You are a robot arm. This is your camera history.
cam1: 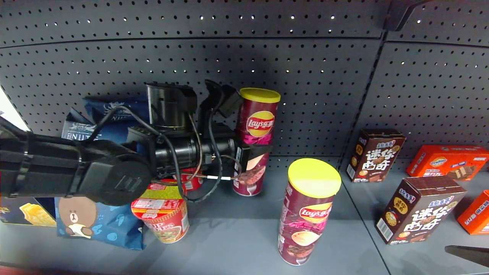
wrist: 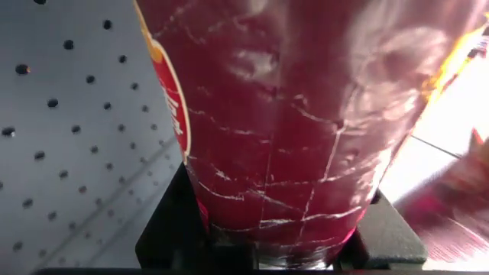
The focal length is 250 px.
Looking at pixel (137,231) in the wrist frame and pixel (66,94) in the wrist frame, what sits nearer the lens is pixel (66,94) in the wrist frame.
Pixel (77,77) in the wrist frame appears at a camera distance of 0.149 m.
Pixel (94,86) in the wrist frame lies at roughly 0.161 m from the camera.
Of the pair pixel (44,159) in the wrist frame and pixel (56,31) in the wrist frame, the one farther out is pixel (44,159) in the wrist frame.
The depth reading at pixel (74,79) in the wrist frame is 0.148 m.
